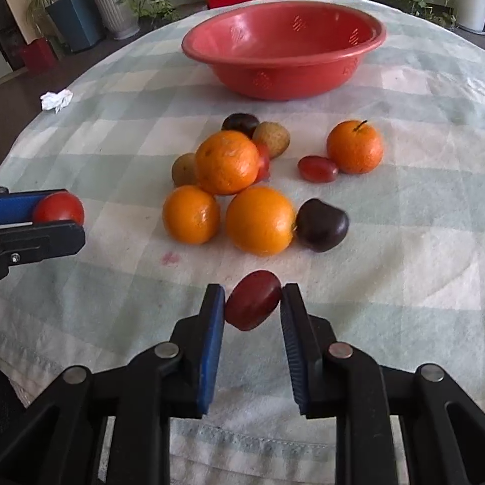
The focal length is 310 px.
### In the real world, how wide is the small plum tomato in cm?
1.8

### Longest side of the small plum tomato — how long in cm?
2.7

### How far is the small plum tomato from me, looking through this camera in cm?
11.7

